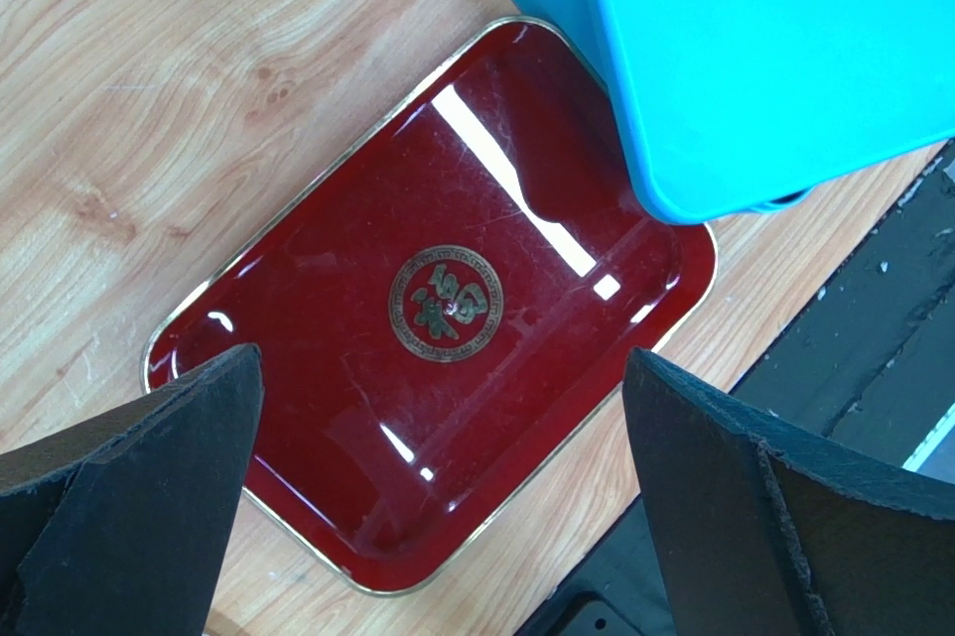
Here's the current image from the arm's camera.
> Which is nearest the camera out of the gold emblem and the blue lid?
blue lid
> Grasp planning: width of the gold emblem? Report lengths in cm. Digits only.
5.4
